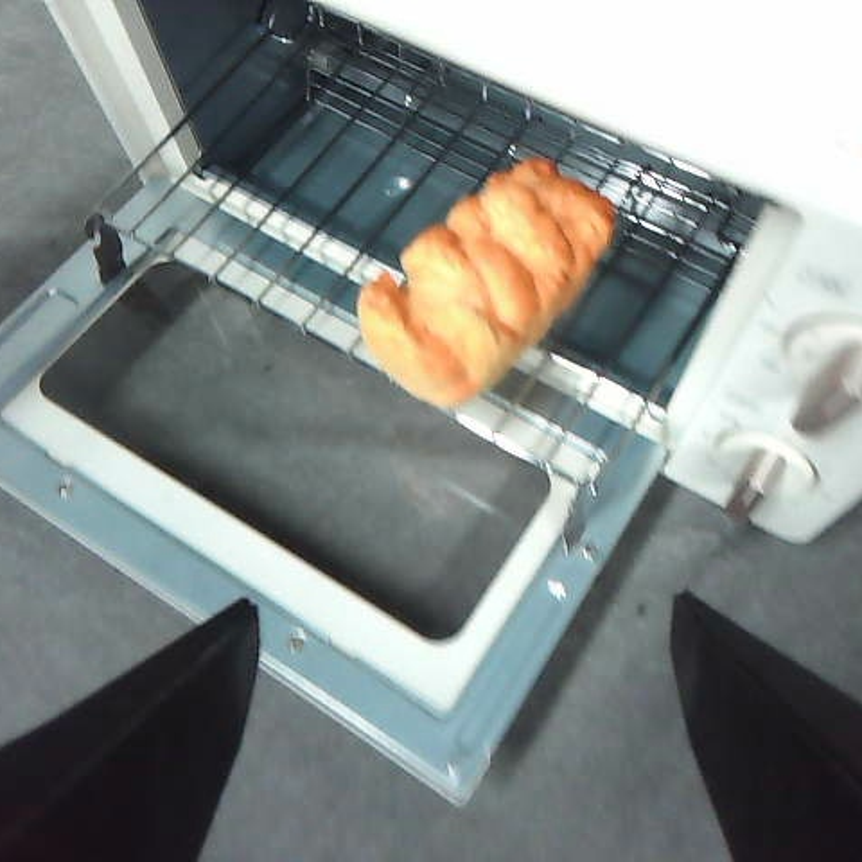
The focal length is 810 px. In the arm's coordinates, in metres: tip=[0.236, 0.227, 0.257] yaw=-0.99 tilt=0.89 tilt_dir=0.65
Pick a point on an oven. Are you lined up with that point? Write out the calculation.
Oven: pixel (764, 349)
Where the gripper would land if lowered straight down: (501, 788)
Gap right in the image ≈ 0.085 m
Gap up in the image ≈ 0.109 m
Image right, in the arm's axes = (cos(yaw), sin(yaw)) = (cos(-0.99), sin(-0.99)) = (0.549, -0.836)
Image up, in the arm's axes = (-sin(yaw), cos(yaw)) = (0.836, 0.549)
Move = gap right * image right + gap up * image up = 0.085 * (0.549, -0.836) + 0.109 * (0.836, 0.549) = (0.138, -0.011) m
Target = tip + move = (0.236, 0.227) + (0.138, -0.011) = (0.374, 0.216) m
Distance to move = sqrt(0.138^2 + (-0.011)^2) = 0.138 m
Lined up (within 0.02 m)? 0.138 >= 0.02, so no
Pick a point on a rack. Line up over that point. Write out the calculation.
Rack: pixel (361, 135)
Where the gripper would land if lowered straight down: (501, 788)
Gap right in the image ≈ -0.072 m
Gap up in the image ≈ 0.325 m
Image right, in the arm's axes = (cos(yaw), sin(yaw)) = (cos(-0.99), sin(-0.99)) = (0.549, -0.836)
Image up, in the arm's axes = (-sin(yaw), cos(yaw)) = (0.836, 0.549)
Move = gap right * image right + gap up * image up = -0.072 * (0.549, -0.836) + 0.325 * (0.836, 0.549) = (0.232, 0.239) m
Target = tip + move = (0.236, 0.227) + (0.232, 0.239) = (0.468, 0.466) m
Distance to move = sqrt(0.232^2 + 0.239^2) = 0.333 m
Lined up before moving (within 0.02 m)? 0.333 >= 0.02, so no
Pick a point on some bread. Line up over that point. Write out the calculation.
Bread: pixel (509, 261)
Where the gripper would land if lowered straight down: (501, 788)
Gap right in the image ≈ 0.008 m
Gap up in the image ≈ 0.161 m
Image right, in the arm's axes = (cos(yaw), sin(yaw)) = (cos(-0.99), sin(-0.99)) = (0.549, -0.836)
Image up, in the arm's axes = (-sin(yaw), cos(yaw)) = (0.836, 0.549)
Move = gap right * image right + gap up * image up = 0.008 * (0.549, -0.836) + 0.161 * (0.836, 0.549) = (0.139, 0.082) m
Target = tip + move = (0.236, 0.227) + (0.139, 0.082) = (0.375, 0.309) m
Distance to move = sqrt(0.139^2 + 0.082^2) = 0.161 m
Lined up before moving (within 0.02 m)? 0.161 >= 0.02, so no
